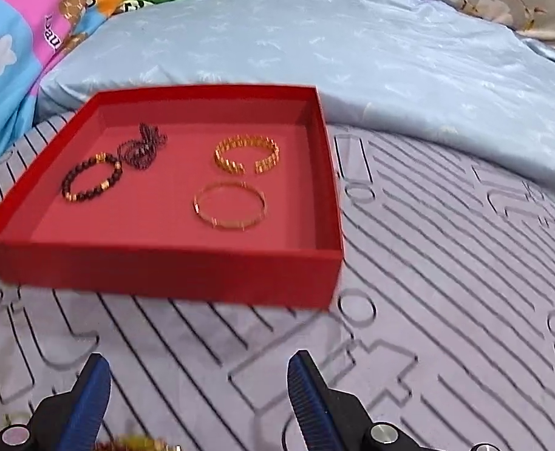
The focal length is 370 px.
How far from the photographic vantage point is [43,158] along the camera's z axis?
0.276 m

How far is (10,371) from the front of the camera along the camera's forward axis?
0.582ft

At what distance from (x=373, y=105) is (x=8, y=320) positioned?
0.395 m

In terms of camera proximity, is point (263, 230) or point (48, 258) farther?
point (263, 230)

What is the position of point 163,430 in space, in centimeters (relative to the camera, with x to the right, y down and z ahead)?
(-5.6, 10.6, 16.7)

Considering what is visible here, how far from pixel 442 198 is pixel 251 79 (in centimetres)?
24.1

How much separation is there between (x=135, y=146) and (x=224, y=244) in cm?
16.4

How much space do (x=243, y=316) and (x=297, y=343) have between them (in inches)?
1.45

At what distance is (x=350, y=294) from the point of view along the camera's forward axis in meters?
0.239

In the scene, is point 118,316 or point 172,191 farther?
point 172,191

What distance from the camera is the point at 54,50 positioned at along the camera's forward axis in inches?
18.72

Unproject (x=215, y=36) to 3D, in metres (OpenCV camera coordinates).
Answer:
(-0.084, -0.304, 0.545)

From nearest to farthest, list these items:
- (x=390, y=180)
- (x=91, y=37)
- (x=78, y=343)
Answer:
(x=78, y=343)
(x=390, y=180)
(x=91, y=37)

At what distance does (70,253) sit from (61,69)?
16.55 inches

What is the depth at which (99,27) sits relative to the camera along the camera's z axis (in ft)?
2.133

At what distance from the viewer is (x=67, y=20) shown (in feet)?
1.670

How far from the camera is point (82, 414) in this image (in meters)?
0.076

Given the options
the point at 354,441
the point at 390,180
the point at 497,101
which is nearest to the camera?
the point at 354,441

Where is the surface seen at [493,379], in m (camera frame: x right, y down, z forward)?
(0.142, 0.089, 0.196)

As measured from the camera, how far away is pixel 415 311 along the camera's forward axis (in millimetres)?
232

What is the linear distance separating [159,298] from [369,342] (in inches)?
5.27

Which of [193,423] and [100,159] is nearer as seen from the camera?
[193,423]

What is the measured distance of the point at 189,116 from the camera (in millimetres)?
390
